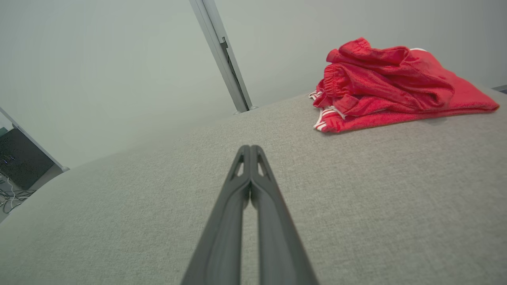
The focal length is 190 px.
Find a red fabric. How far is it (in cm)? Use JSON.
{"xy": [388, 86], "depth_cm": 24.2}
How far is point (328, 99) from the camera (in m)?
0.305
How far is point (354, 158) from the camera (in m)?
0.225
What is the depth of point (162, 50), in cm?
64.3
